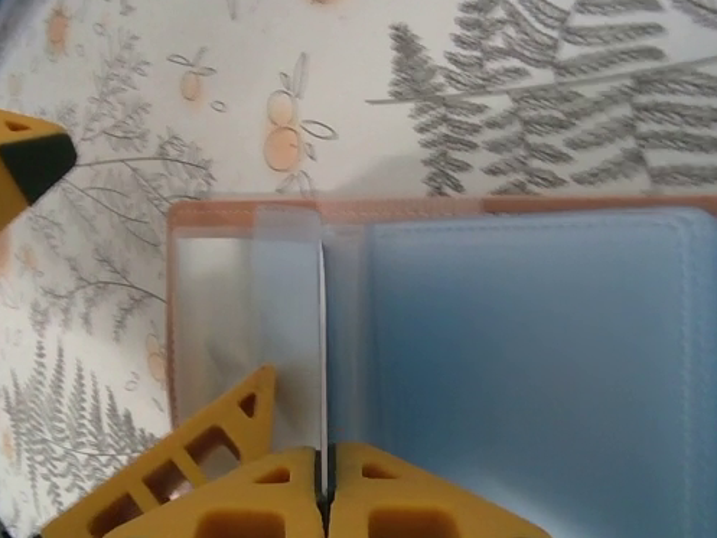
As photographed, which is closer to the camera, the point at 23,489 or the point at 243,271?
the point at 243,271

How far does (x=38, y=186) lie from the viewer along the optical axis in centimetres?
16.9

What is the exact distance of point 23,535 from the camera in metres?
0.304

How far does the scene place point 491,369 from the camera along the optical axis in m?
0.111

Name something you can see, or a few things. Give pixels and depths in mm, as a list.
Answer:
- thin sheet [322,342]: 124 mm

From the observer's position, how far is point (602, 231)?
0.318ft

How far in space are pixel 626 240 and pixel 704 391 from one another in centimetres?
2.6

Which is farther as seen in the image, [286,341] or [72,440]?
[72,440]

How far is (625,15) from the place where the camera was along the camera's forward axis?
9.2 centimetres

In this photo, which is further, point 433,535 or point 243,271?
point 243,271

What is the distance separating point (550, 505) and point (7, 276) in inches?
10.69

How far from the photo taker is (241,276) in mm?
156

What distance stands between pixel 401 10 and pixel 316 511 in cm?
9.6

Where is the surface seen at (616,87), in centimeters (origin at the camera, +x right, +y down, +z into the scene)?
(4.2, -2.9, 9.4)

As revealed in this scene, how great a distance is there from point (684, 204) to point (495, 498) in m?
0.064

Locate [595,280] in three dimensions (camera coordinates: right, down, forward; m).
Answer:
(0.040, 0.002, 0.098)

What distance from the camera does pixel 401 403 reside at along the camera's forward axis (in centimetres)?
12.5

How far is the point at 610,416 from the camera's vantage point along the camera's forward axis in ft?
0.321
